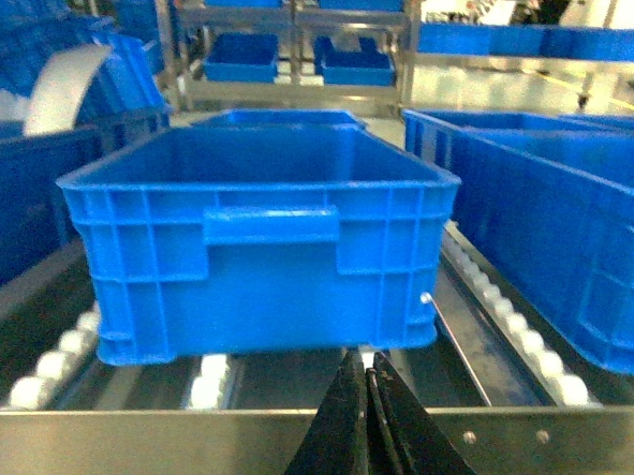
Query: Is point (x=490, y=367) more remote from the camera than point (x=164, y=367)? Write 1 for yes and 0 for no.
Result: 0
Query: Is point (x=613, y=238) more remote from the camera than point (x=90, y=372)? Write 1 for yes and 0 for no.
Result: 0
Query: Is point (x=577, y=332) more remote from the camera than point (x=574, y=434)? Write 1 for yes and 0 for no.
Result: 1
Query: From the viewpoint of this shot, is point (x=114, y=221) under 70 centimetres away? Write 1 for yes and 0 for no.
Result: 1
